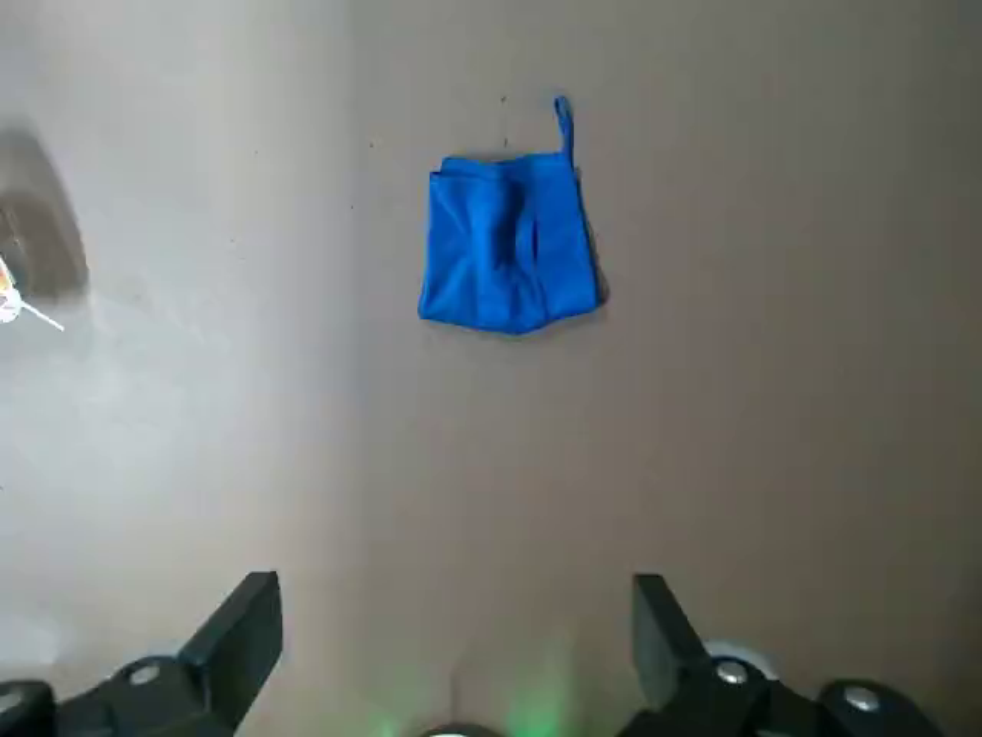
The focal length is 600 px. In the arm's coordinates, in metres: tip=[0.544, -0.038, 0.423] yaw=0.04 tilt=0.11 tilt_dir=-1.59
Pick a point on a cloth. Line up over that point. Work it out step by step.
Cloth: pixel (510, 260)
Spot straight below the gripper: (487, 330)
Gap right in the image ~ 0.022 m
Gap up in the image ~ 0.064 m
Image right, in the arm's axes = (cos(yaw), sin(yaw)) = (cos(0.04), sin(0.04)) = (0.999, 0.040)
Image up, in the arm's axes = (-sin(yaw), cos(yaw)) = (-0.040, 0.999)
Move = gap right * image right + gap up * image up = 0.022 * (0.999, 0.040) + 0.064 * (-0.040, 0.999) = (0.019, 0.065) m
New position = tip + move = (0.544, -0.038) + (0.019, 0.065) = (0.563, 0.027) m
Distance to move = sqrt(0.019**2 + 0.065**2) = 0.068 m
Lined up to begin with (within 0.02 m)? 0.068 >= 0.02, so no
